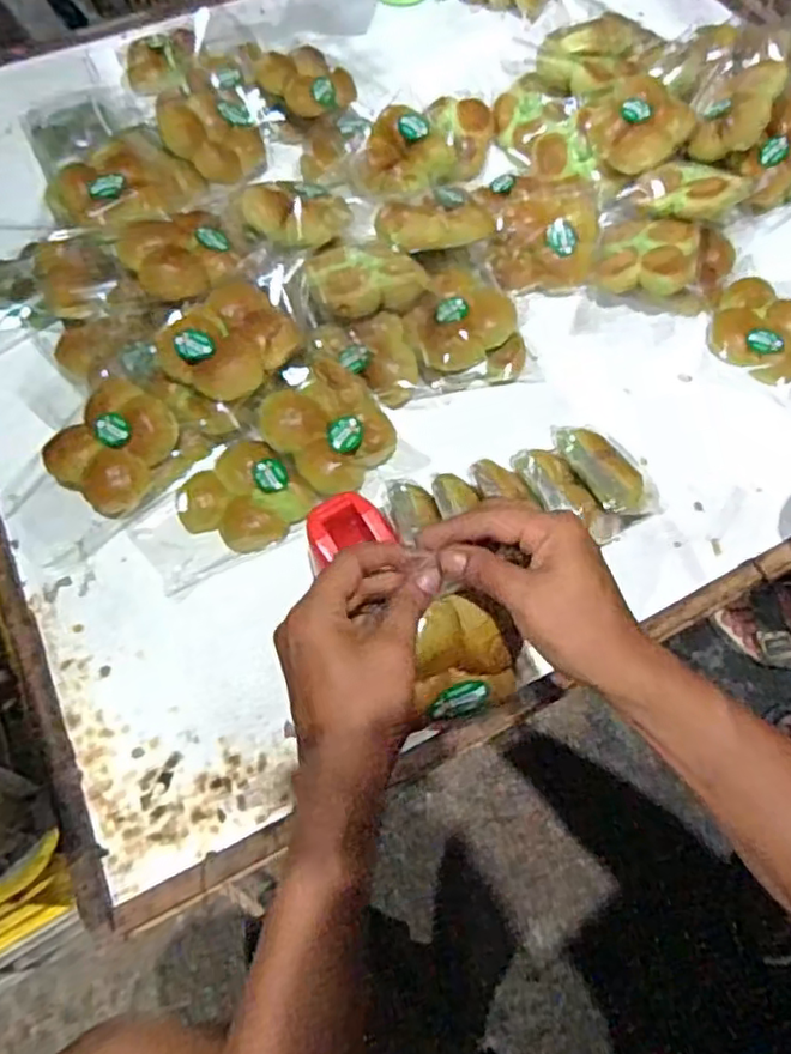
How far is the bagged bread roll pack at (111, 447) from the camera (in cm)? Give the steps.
Edge pixels: (161, 399), (75, 492)
True size ≈ 12.3 cm
Apparent size = √((161 − 75)² + (492 − 399)²) = 127 px
Focal length ≈ 770 px
Distance from the camera = focal length × true size / apparent size = 770 × 12.3 / 127 = 74.6 cm
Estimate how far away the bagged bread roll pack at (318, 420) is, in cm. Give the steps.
Edge pixels: (269, 393), (359, 489)
True size ≈ 12.9 cm
Apparent size = √((359 − 269)² + (489 − 393)²) = 132 px
Distance from the camera = focal length × true size / apparent size = 770 × 12.9 / 132 = 75.2 cm
